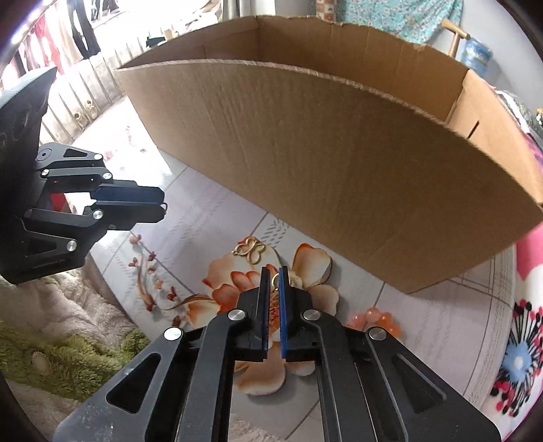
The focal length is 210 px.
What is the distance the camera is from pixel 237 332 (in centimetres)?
7.1

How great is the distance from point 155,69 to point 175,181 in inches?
4.56

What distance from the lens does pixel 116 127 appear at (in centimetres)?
25.4

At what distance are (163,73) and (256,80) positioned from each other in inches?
2.64

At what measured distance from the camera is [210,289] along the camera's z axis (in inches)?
5.18

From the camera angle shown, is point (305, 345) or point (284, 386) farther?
point (284, 386)

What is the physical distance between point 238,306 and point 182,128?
0.120m

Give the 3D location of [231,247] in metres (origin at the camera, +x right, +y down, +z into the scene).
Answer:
(-0.033, 0.017, 0.145)

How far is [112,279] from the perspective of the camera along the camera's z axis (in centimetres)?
13.6

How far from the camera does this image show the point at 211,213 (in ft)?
0.524

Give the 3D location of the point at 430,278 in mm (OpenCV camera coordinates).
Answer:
(81, 29, 86)

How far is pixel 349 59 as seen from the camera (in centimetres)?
18.9

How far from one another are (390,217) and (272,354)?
10.1 centimetres

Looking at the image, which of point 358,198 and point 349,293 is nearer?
point 358,198

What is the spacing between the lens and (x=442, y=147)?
0.125 ft

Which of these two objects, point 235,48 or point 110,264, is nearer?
point 110,264

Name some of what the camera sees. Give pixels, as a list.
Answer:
- ring [165, 207]

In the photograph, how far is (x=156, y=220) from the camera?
13.1 cm
